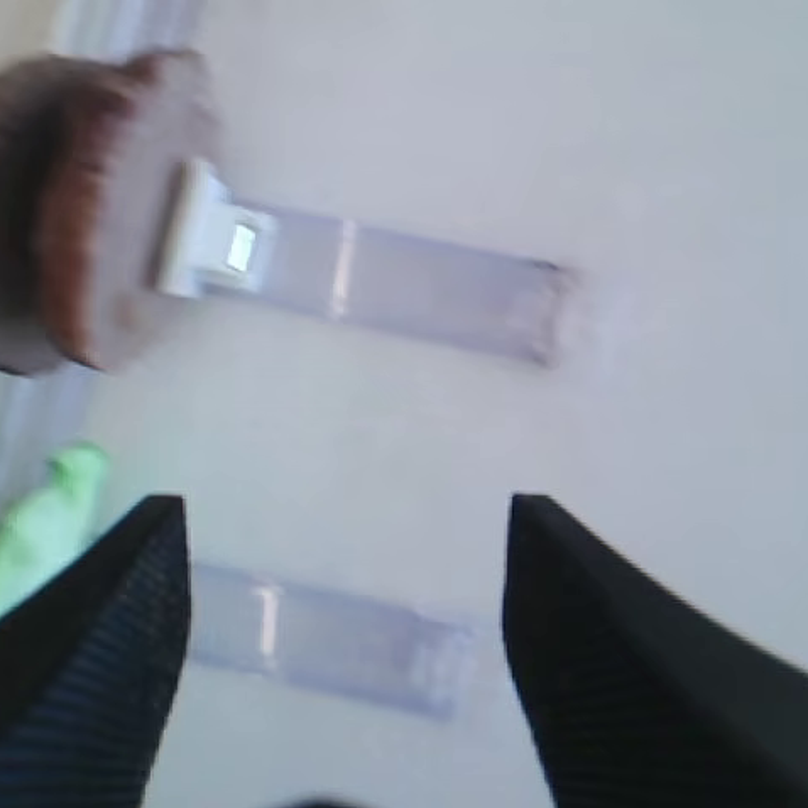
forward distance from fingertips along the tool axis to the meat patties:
8.4 centimeters
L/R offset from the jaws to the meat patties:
Left 6.9 centimeters
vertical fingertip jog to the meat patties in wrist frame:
Up 2.9 centimeters
